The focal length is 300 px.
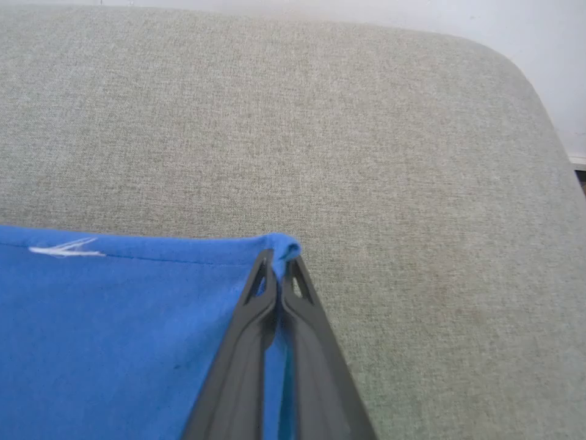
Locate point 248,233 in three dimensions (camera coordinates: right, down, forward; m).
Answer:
(-0.023, 0.007, 0.158)

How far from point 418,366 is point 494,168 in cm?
14.7

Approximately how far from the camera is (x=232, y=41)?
22.5 centimetres

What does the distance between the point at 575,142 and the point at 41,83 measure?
2.599 ft

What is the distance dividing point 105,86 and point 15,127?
5.7cm

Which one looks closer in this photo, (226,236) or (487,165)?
(226,236)

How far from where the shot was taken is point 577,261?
19.7 centimetres

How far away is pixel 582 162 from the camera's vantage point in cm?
61.3

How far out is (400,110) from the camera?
0.718ft

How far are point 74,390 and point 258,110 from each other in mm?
174

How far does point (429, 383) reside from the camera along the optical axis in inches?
5.82

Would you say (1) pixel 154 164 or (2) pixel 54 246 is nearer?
(2) pixel 54 246

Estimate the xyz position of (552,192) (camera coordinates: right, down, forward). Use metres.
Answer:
(0.184, -0.020, 0.217)

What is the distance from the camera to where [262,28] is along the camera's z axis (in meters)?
0.24

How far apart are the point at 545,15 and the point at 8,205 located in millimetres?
540

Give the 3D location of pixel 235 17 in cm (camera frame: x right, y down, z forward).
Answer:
(-4.7, -16.7, 24.3)

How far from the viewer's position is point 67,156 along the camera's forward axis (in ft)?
0.52

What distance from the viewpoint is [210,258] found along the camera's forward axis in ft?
0.46

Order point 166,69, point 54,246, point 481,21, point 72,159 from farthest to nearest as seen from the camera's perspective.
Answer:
point 481,21 → point 166,69 → point 72,159 → point 54,246

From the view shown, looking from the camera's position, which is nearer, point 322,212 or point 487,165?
point 322,212

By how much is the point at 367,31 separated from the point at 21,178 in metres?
0.28

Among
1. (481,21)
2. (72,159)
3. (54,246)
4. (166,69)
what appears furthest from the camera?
(481,21)

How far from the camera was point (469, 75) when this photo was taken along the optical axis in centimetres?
25.7
